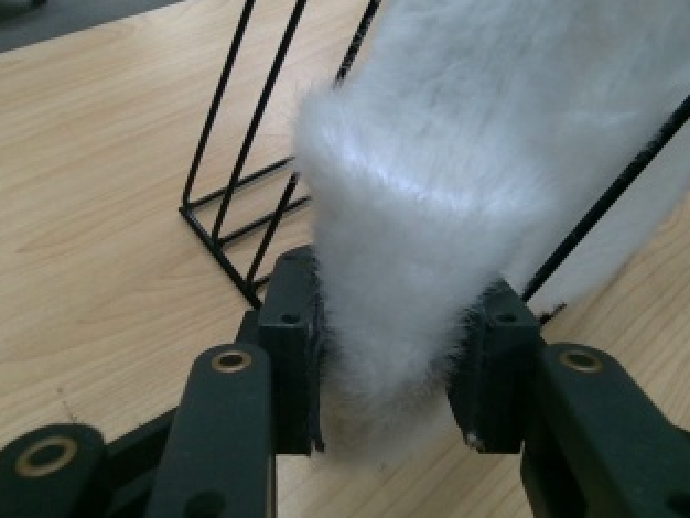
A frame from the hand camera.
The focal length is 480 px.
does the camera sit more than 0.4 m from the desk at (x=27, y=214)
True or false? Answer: False.
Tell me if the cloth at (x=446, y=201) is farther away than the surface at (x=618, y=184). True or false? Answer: False.
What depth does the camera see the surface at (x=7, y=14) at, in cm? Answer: About 138.9 cm from the camera.
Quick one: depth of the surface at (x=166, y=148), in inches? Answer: About 11.0 in.
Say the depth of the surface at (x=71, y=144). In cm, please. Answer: It's 27.6 cm away.
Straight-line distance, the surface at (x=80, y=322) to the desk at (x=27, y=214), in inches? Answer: ~3.1 in
